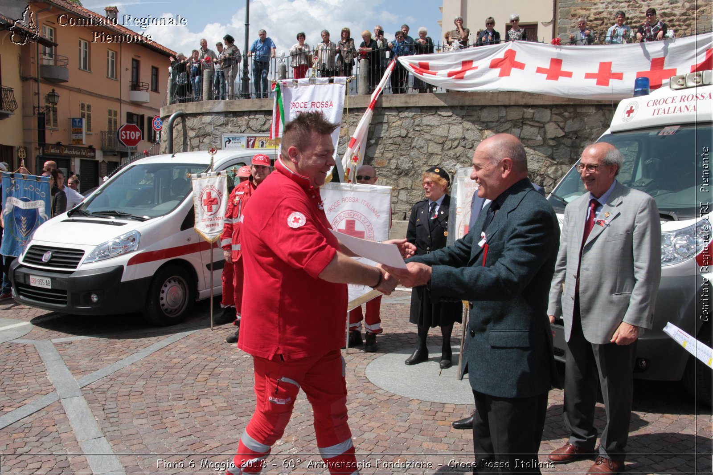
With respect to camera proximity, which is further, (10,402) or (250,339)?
(10,402)

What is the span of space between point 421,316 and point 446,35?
9.91m

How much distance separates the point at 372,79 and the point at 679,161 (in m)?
9.61

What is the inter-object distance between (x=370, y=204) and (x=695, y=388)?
334cm

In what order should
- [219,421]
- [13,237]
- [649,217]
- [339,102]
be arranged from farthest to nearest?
[339,102]
[13,237]
[219,421]
[649,217]

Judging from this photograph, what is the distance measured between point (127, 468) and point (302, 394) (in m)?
1.66

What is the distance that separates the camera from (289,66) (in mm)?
14797

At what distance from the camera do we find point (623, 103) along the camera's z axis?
5.76 meters

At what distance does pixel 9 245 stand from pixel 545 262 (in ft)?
27.9

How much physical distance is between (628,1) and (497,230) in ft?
60.4

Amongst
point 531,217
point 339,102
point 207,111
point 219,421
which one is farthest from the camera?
point 207,111

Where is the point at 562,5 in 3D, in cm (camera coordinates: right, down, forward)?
(684, -771, 1800)

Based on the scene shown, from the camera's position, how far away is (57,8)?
1021 inches

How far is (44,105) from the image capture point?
3020 cm

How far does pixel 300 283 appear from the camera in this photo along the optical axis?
2809mm

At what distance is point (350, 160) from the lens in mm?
12023

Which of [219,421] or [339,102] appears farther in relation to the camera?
[339,102]

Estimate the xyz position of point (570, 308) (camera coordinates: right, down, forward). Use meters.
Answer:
(1.45, 0.48, 3.67)

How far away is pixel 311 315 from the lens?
9.33 feet

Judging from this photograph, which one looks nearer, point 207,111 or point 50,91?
point 207,111

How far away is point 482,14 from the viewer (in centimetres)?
1986

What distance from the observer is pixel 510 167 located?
2.65 meters

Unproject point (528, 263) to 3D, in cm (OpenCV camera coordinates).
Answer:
(78, 12, 246)
